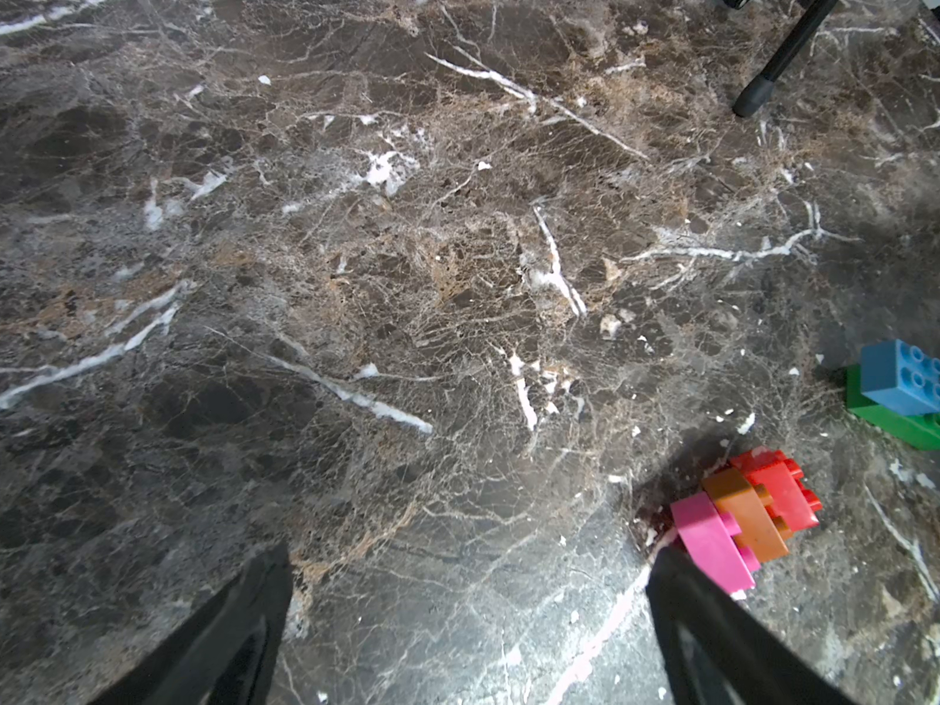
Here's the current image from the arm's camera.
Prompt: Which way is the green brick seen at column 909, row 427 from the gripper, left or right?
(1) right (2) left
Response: 1

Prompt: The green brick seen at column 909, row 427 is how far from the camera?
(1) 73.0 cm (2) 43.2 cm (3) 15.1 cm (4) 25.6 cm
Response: 4

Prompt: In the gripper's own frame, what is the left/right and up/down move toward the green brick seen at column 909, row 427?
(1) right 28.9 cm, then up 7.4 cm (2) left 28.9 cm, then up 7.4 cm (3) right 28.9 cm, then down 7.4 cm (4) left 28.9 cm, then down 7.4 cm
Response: 3

